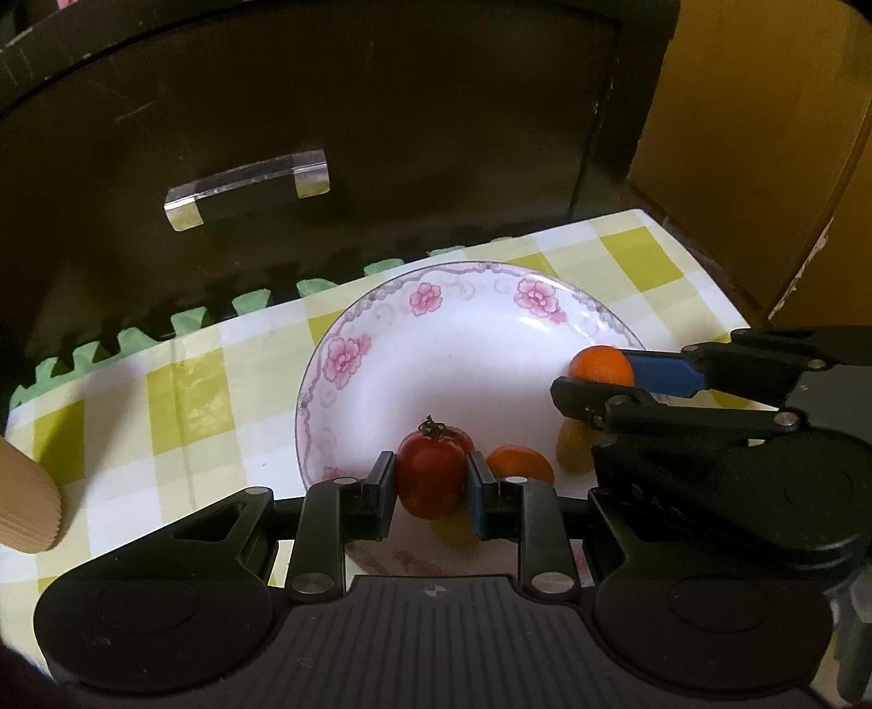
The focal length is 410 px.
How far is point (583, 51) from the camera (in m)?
0.180
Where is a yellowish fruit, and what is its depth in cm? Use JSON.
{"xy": [575, 446], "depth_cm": 18.3}
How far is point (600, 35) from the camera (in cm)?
17.1
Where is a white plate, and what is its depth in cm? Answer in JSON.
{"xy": [338, 354], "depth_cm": 19.9}
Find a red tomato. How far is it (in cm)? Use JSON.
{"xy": [428, 474], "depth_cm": 13.0}
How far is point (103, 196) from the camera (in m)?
0.153
